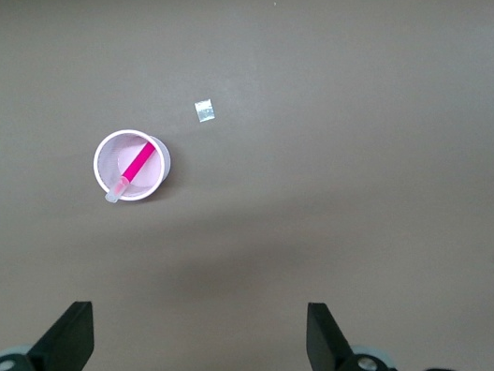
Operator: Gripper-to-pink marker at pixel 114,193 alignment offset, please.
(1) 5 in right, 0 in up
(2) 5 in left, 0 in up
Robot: 2
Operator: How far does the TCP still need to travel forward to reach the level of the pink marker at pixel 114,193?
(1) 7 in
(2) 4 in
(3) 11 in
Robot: 3
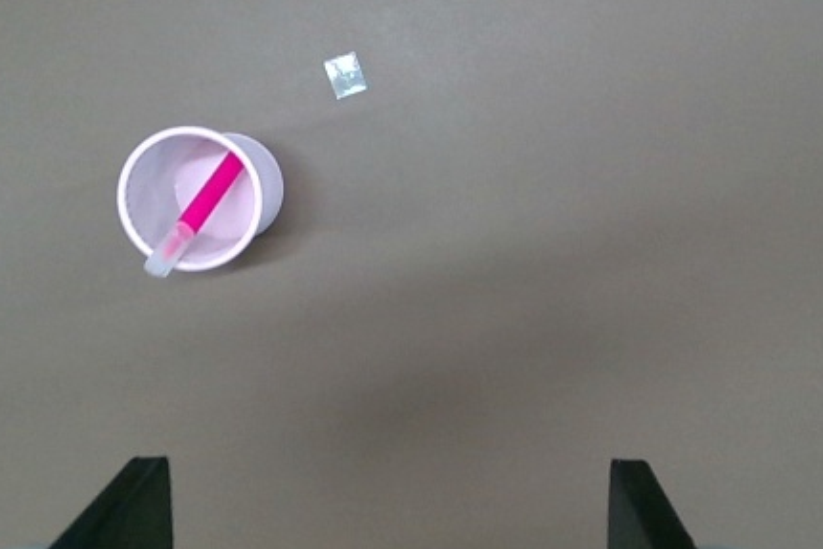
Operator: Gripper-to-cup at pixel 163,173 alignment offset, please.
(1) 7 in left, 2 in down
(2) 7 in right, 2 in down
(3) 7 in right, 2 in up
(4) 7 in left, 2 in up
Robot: 4
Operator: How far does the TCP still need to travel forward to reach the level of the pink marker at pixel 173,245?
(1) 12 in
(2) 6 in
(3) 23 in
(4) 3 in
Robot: 1
